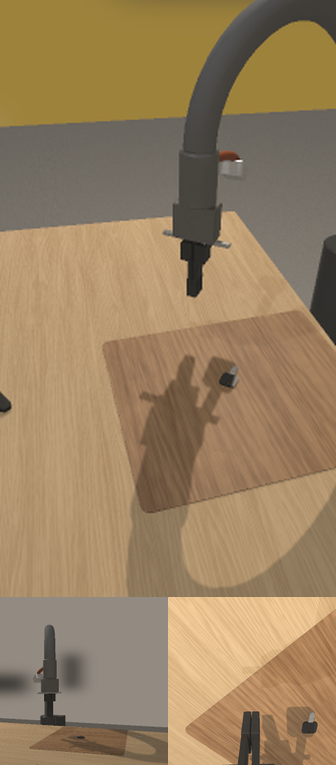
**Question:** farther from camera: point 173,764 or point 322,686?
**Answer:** Point 173,764.

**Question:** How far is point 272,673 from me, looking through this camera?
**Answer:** 23.7 cm.

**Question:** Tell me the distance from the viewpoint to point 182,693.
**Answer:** 25.9 cm.

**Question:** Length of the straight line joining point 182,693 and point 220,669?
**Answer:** 7.0 cm.

